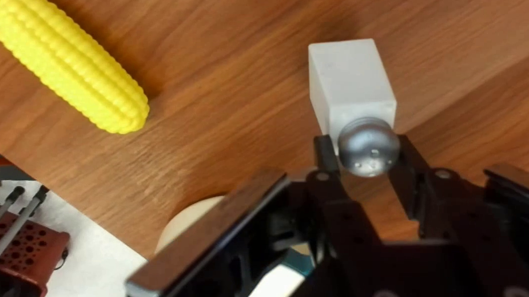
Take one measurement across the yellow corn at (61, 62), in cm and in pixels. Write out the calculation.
Actual span: about 3.5 cm
Opposite edges: (43, 83), (88, 33)
Span in the image = sqrt((88 - 43)^2 + (83 - 33)^2) = 67 px
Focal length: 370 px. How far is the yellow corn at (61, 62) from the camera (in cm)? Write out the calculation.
Depth = focal length * actual span / span in the image = 370 * 3.5 / 67 = 19.3 cm
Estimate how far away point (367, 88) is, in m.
0.156
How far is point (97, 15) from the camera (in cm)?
19.6
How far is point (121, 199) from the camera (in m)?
0.258
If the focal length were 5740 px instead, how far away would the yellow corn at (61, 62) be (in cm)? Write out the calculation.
Depth = focal length * actual span / span in the image = 5740 * 3.5 / 67 = 299.9 cm
